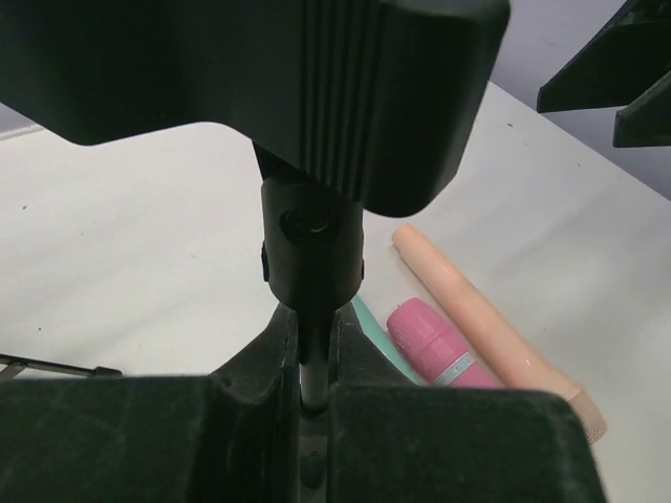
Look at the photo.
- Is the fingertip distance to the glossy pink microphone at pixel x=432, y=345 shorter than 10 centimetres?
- No
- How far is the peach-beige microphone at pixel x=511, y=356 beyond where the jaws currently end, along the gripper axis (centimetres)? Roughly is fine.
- 6 centimetres
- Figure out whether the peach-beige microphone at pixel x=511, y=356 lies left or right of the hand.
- Right
